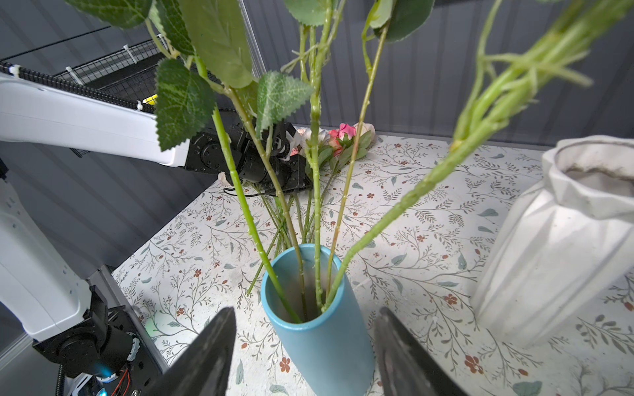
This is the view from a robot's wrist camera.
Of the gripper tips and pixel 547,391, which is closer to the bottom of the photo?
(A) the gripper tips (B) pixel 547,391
(B)

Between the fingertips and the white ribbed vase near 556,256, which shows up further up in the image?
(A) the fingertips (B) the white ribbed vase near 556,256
(B)

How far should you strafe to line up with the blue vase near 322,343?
right 1.5 cm

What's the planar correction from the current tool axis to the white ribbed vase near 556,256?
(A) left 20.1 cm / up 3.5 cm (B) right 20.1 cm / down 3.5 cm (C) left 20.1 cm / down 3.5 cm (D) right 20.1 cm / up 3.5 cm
(B)

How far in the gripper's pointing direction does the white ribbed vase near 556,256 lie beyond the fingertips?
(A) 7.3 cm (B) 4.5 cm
(A)

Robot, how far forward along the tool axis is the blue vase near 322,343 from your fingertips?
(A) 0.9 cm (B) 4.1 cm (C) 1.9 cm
(B)

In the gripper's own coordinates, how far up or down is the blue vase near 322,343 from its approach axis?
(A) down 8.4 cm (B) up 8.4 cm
(A)

